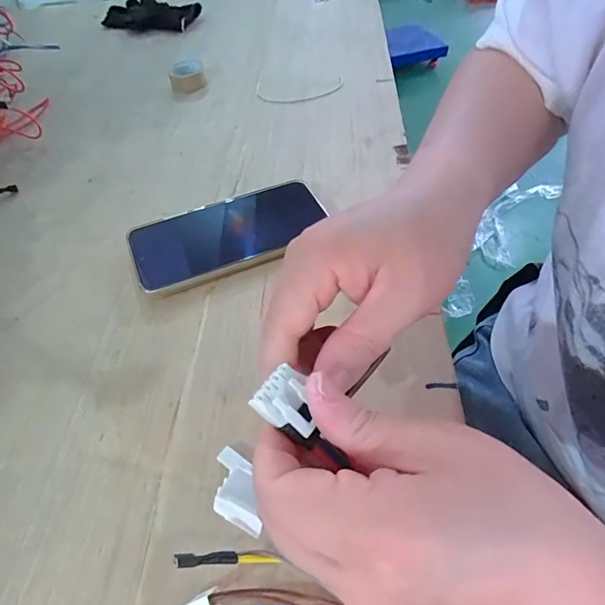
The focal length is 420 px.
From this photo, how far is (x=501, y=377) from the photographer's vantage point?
396 mm

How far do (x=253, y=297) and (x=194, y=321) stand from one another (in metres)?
0.047

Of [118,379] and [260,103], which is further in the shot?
[260,103]

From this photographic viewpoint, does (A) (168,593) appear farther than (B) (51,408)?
No

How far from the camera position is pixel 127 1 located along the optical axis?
660 millimetres

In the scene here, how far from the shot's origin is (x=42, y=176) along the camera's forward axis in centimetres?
42.3

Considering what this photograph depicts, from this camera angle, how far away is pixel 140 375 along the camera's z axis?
274mm

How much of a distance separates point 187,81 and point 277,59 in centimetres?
12.7

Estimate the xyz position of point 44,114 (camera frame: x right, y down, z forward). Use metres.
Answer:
(-0.322, -0.233, 0.504)

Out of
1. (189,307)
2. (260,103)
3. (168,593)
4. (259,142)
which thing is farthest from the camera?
(260,103)

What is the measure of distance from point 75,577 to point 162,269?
0.672 ft

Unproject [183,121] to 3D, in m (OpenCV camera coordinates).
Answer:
(-0.135, -0.203, 0.465)

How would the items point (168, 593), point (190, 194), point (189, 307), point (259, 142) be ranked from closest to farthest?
point (168, 593), point (189, 307), point (190, 194), point (259, 142)

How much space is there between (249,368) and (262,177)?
0.201 meters

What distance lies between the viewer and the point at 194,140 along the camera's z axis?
440 millimetres

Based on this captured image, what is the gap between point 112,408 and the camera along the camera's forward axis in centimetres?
25.9

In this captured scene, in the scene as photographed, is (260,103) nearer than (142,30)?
Yes

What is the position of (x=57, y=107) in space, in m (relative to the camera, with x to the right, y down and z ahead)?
(-0.308, -0.243, 0.509)

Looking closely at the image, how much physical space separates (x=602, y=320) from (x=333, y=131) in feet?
1.055

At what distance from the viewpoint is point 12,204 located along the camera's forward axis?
1.279 ft

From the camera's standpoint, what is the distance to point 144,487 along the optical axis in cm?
22.9

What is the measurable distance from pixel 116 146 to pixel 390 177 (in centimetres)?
29.7

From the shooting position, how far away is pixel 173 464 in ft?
0.775
